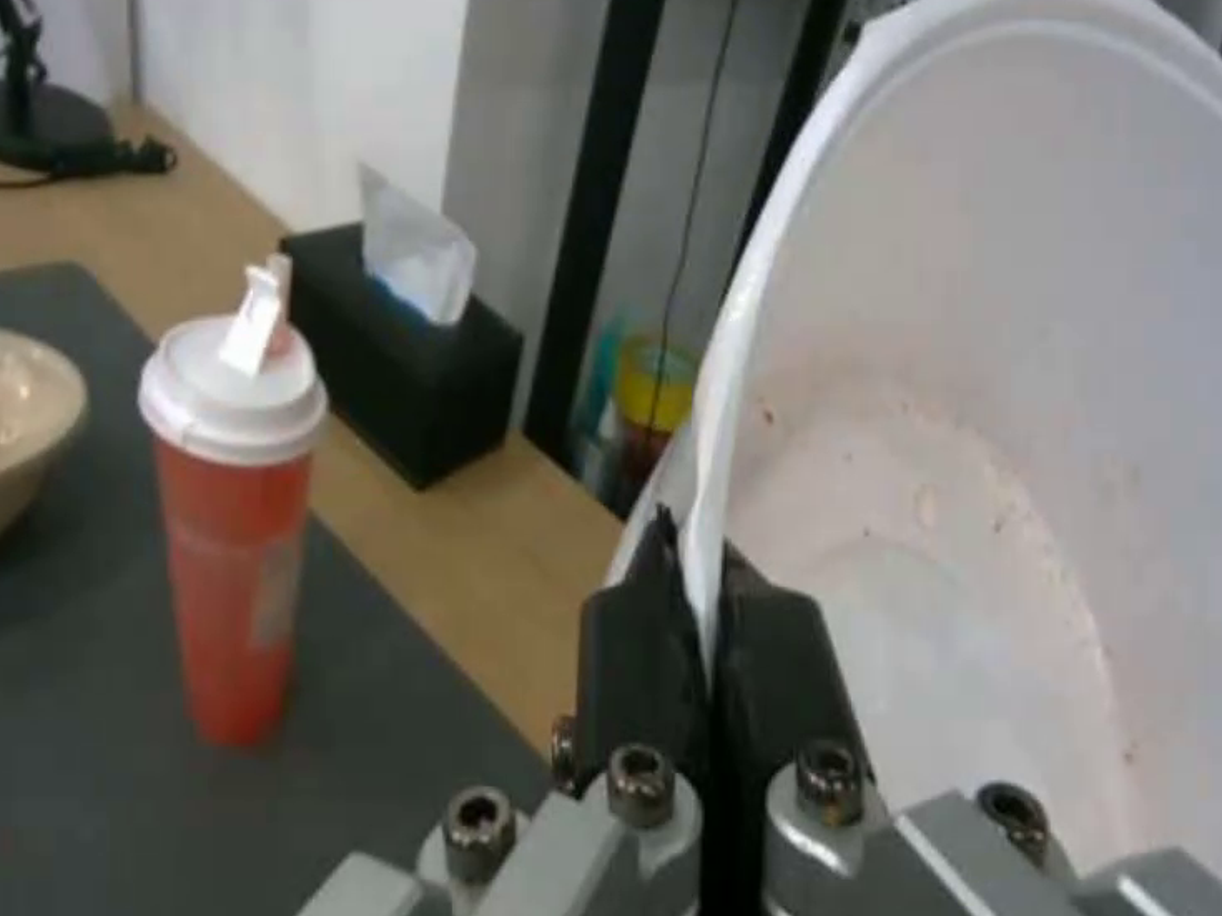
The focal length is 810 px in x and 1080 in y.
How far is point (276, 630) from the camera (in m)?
0.481
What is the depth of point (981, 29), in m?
0.149
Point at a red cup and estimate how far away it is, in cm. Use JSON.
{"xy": [238, 434], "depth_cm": 40.0}
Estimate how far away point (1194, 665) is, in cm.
20.7
